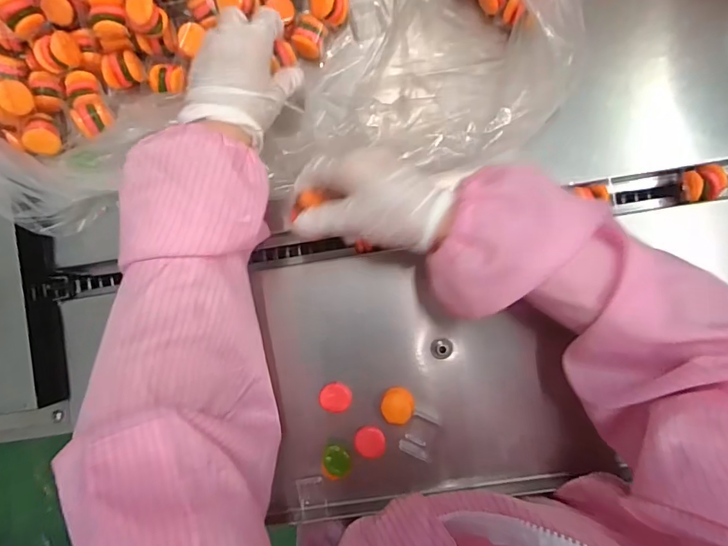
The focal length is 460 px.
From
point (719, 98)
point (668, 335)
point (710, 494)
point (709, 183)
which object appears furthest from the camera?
point (719, 98)

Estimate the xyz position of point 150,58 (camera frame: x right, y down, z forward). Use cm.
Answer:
(-20.4, -20.5, 44.0)

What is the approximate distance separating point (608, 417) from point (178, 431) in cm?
31.1

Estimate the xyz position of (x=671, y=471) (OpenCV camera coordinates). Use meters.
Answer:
(0.177, 0.114, 0.265)

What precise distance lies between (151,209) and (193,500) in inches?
7.42

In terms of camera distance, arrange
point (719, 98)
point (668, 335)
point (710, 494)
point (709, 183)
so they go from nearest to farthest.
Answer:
point (710, 494) < point (668, 335) < point (709, 183) < point (719, 98)

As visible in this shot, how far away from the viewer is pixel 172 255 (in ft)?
1.030

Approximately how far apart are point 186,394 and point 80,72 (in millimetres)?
337

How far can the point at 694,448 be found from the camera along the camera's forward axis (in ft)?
0.876

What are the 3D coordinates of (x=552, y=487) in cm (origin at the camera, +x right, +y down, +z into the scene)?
(17.0, 19.4, 41.6)

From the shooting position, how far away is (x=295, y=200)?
0.357 metres

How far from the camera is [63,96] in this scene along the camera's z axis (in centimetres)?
43.1

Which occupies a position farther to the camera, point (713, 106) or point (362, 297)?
point (713, 106)

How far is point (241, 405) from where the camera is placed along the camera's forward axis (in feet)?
1.156

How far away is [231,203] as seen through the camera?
0.320 meters

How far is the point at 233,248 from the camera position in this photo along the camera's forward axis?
0.328 m

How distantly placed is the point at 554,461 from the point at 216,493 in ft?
1.056

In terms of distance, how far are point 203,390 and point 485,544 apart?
0.203m

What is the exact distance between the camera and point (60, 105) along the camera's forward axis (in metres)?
0.432

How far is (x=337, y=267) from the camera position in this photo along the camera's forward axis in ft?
1.451

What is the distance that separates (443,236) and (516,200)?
50 mm

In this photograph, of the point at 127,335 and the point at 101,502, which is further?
the point at 127,335

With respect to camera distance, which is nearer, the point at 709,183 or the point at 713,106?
the point at 709,183
